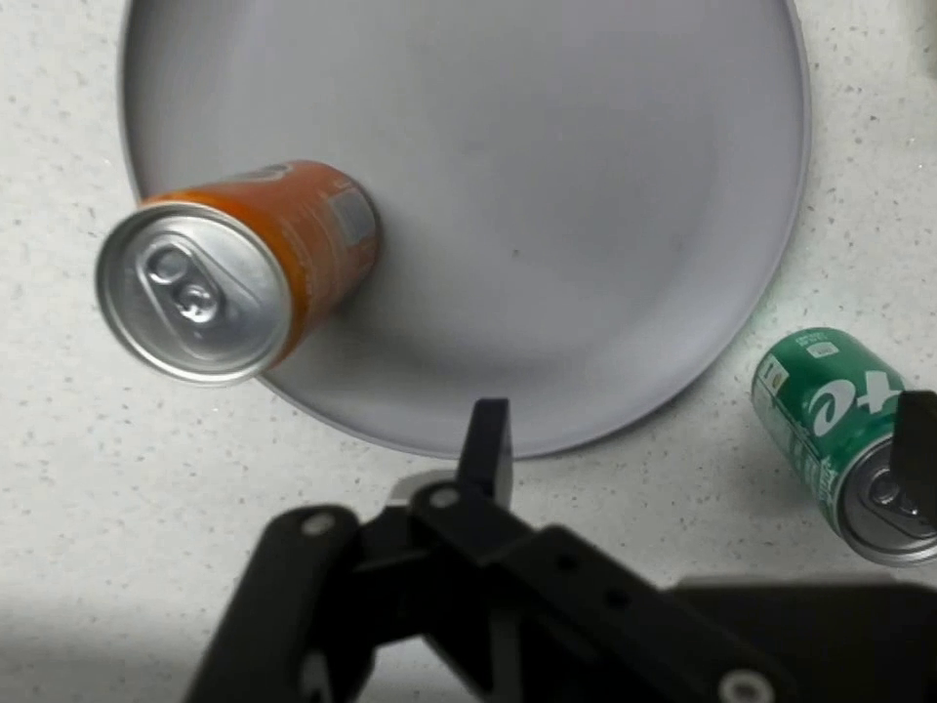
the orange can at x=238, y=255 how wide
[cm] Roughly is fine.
6 cm

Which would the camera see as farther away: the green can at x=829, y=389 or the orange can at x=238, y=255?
the green can

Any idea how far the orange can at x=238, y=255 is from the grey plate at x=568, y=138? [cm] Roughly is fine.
14 cm

